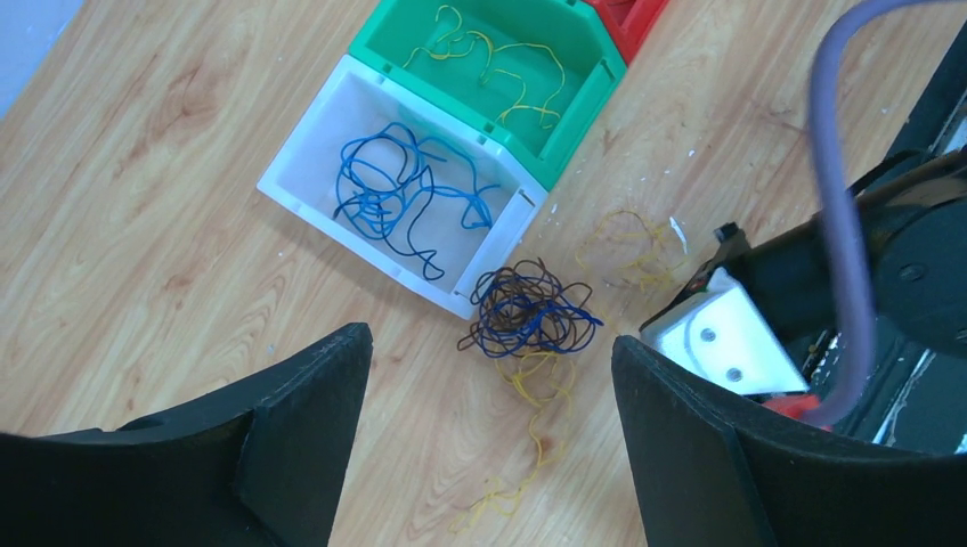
forward gripper travel left to the green plastic bin at pixel 474,88 (centimetres) = 32.5
fingers to the white plastic bin at pixel 360,101 forward along the tool axis (centimetres) = 28.0
the green plastic bin at pixel 474,88 left or right of hand = left
the white plastic bin at pixel 360,101 side relative to gripper (left/right) = left
